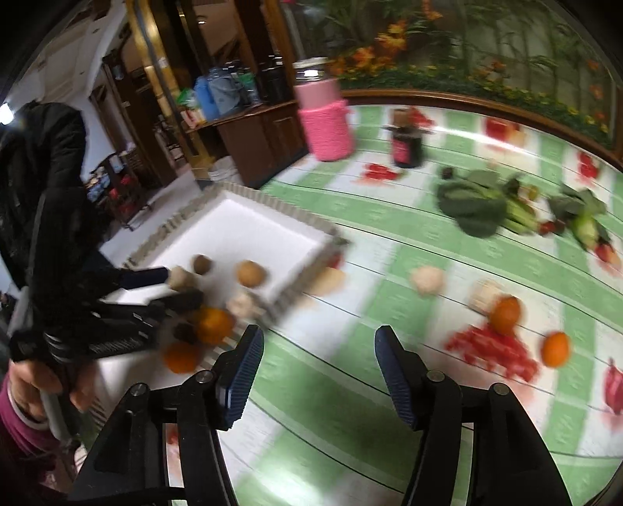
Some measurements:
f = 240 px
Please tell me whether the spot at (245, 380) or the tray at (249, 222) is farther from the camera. the tray at (249, 222)
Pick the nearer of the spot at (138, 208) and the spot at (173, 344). the spot at (173, 344)
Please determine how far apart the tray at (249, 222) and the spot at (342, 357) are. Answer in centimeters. 21.0cm
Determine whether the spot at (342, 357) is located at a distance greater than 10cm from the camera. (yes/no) yes
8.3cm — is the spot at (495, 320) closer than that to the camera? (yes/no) no
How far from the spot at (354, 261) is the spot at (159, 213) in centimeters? 290.8cm
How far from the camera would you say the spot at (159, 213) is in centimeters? 233.6cm
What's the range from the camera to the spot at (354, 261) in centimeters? 23.6cm
